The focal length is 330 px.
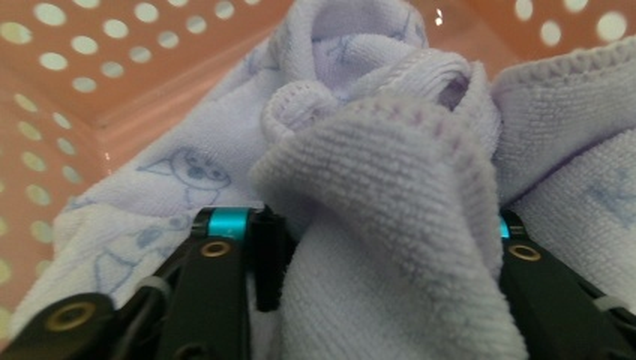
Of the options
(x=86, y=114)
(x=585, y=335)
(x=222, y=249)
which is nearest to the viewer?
(x=585, y=335)

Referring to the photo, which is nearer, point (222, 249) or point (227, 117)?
point (222, 249)

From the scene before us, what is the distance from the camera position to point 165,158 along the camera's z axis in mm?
122

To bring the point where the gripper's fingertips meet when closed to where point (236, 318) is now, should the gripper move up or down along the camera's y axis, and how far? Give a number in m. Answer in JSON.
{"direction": "down", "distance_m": 0.018}

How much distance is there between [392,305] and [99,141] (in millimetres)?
169

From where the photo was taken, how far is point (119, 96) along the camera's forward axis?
0.163m

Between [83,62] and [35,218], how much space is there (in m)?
0.075

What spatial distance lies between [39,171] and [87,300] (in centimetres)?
9.3

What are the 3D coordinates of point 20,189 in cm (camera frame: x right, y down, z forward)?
(-10.5, 0.3, 11.4)

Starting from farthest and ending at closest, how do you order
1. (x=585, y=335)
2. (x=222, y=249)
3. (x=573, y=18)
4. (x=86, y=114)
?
1. (x=86, y=114)
2. (x=573, y=18)
3. (x=222, y=249)
4. (x=585, y=335)

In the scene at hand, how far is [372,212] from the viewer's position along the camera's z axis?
0.060 m

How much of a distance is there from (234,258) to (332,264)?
0.078 feet

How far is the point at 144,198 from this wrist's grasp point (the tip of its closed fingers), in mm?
72

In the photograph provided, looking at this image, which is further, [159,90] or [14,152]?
[159,90]

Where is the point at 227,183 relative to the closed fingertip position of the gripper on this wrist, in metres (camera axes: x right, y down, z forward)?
(-0.044, -0.006, 0.011)

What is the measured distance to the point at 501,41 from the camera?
0.476ft

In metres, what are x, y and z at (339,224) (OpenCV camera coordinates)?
(0.005, 0.009, 0.069)

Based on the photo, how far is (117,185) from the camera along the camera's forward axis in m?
0.117

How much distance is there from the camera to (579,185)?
0.263ft

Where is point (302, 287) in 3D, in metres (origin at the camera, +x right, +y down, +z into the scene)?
(-0.003, 0.023, 0.070)

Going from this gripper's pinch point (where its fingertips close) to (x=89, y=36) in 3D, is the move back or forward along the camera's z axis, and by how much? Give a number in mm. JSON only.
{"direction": "forward", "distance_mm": 23}

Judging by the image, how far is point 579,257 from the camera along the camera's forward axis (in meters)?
0.079

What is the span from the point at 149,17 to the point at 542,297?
0.169 meters

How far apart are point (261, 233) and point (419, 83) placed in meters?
0.058

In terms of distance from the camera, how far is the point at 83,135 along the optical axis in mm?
157

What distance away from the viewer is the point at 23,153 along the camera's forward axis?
0.121 m
